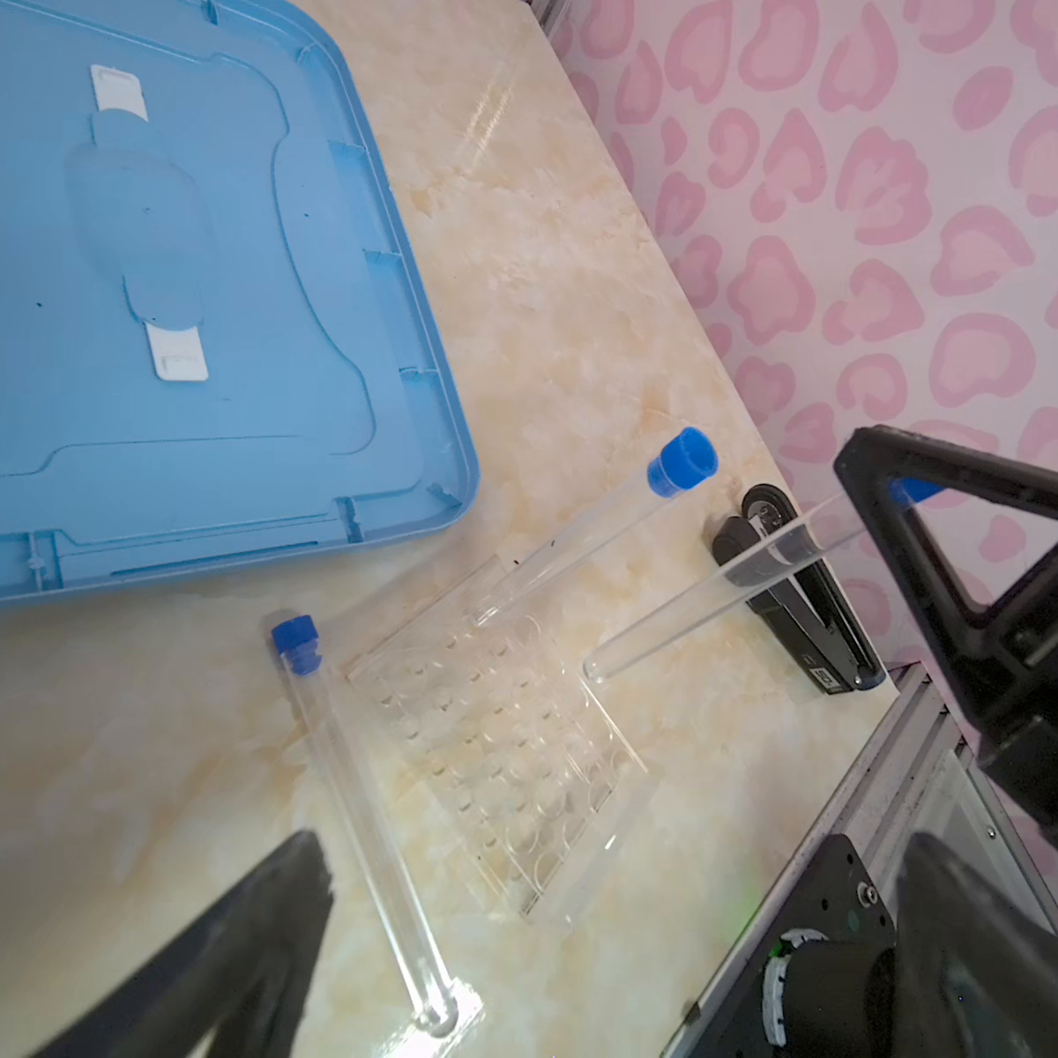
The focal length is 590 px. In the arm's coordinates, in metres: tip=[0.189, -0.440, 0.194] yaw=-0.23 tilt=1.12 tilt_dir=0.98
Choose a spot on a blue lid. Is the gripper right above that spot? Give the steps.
Blue lid: at (683, 465)
Spot straight below the gripper: (311, 893)
Error right in the image ≈ 0.046 m
Error up in the image ≈ 0.105 m
Image right, in the arm's axes = (cos(yaw), sin(yaw)) = (cos(-0.23), sin(-0.23)) = (0.974, -0.228)
Image up, in the arm's axes = (-sin(yaw), cos(yaw)) = (0.228, 0.974)
Move = error right × image right + error up × image up = 0.046 × (0.974, -0.228) + 0.105 × (0.228, 0.974) = (0.069, 0.092) m
Target = tip + move = (0.189, -0.440) + (0.069, 0.092) = (0.258, -0.348) m
Length of the move = √(0.069² + 0.092²) = 0.115 m
Lined up (within 0.02 m)? 0.115 ≥ 0.02, so no
